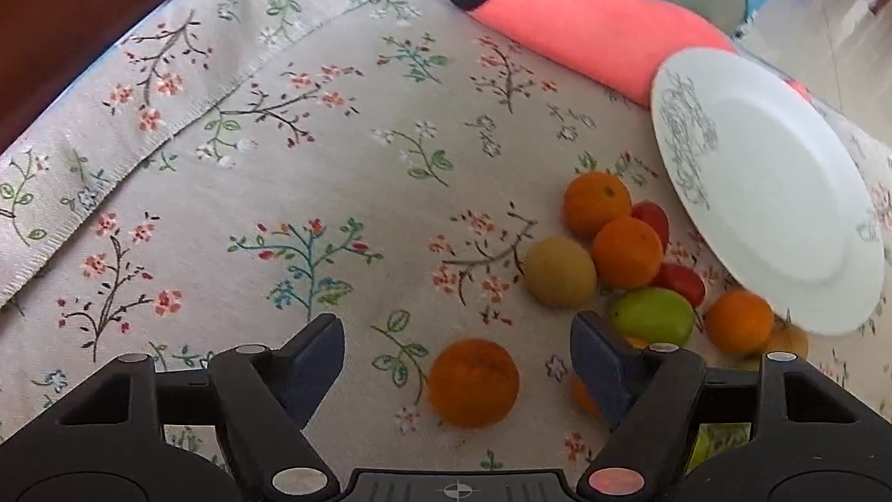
**Turn the image a quarter turn anticlockwise: which of the orange near [473, 384] or the red fruit near [678, 279] is then nearer the left-hand edge?**
the red fruit

**Trimming the image from the top edge downward, which of the red fruit near [678, 279] or the orange near [473, 384] stays visible longer?**
the orange

**Quick one: tapping the orange near [473, 384] to move it farther from the green fruit near [654, 315]. right or left side, as seen in the image?**
right

**Would a block dropped immediately to the image-right of the orange near [473, 384] crowd the space between the orange near [473, 384] and the red fruit near [678, 279]?**
yes

